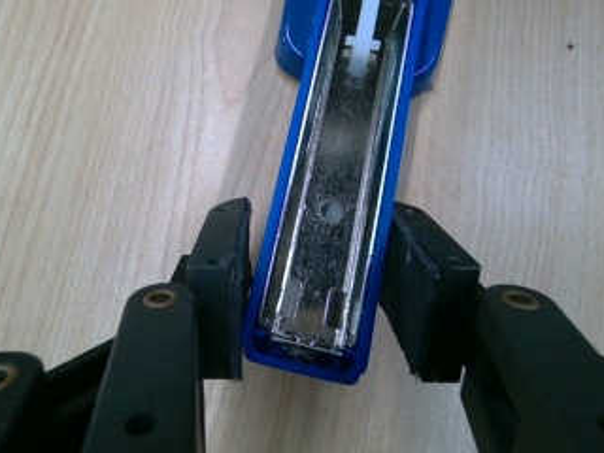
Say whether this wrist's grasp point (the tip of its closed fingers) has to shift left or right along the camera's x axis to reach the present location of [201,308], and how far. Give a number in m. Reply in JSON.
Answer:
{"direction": "left", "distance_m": 0.020}

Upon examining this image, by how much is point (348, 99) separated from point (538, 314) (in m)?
0.054

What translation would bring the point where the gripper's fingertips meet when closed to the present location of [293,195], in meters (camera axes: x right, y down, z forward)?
(-0.003, -0.008, -0.029)

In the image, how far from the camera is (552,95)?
133mm

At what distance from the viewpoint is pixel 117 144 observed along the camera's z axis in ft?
0.409

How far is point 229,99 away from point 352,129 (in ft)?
0.181

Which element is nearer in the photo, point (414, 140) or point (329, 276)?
point (329, 276)

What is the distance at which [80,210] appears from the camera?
0.120 metres

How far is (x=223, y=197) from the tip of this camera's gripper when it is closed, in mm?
29

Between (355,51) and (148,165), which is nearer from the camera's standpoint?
(355,51)

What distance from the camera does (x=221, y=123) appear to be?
127mm

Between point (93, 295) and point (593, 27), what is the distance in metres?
0.177

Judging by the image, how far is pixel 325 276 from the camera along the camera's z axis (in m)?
0.088

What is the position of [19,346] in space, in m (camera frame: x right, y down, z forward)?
(-0.081, 0.034, 0.111)

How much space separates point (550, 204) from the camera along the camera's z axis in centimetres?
12.5

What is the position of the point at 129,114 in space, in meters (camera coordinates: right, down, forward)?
(-0.055, -0.036, 0.127)

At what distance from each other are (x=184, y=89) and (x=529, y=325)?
0.373 ft

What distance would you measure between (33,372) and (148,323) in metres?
0.017

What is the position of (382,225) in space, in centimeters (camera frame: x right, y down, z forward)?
(1.6, 0.0, 8.2)

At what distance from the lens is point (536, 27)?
137 millimetres

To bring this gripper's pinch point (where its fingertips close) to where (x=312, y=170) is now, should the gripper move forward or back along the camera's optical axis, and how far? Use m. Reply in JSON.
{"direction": "back", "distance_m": 0.027}

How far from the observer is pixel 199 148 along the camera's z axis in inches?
4.92

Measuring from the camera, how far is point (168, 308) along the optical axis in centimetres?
6.7

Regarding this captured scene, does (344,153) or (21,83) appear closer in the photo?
(344,153)

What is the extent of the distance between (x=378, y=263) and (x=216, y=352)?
0.035 metres
